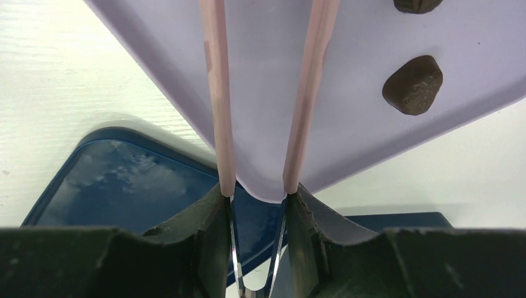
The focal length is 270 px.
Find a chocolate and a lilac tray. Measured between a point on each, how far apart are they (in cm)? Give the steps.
Chocolate: pixel (411, 87), depth: about 15.1 cm
Lilac tray: pixel (468, 33), depth: about 15.1 cm
Gap in the image plane: about 4.5 cm
Depth gap = 15.1 - 15.1 = 0.0 cm
Distance = sqrt(gap in the image plane^2 + depth gap^2) = sqrt(4.5^2 + 0.0^2) = 4.5 cm
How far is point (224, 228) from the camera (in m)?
0.11
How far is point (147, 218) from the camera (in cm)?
20.0
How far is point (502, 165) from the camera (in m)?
0.25
